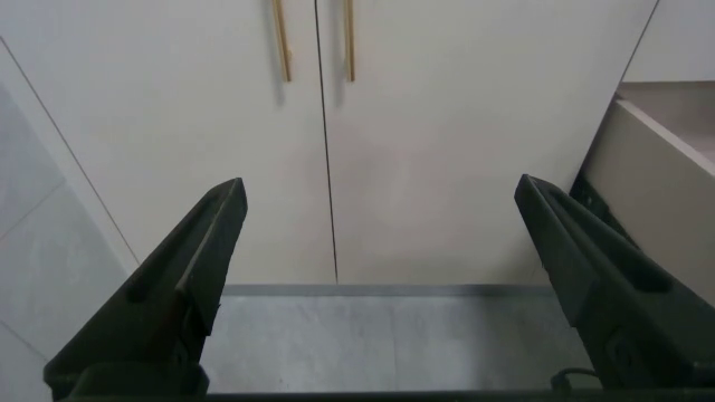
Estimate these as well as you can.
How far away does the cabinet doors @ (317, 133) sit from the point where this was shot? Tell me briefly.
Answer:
The camera is separated from the cabinet doors @ (317, 133) by 55.1 centimetres.
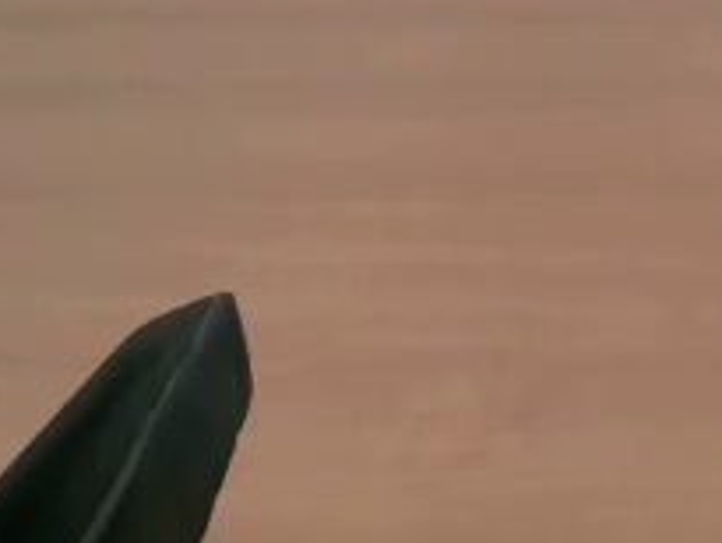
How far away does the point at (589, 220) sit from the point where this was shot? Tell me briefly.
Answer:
The camera is separated from the point at (589, 220) by 53.6 centimetres.
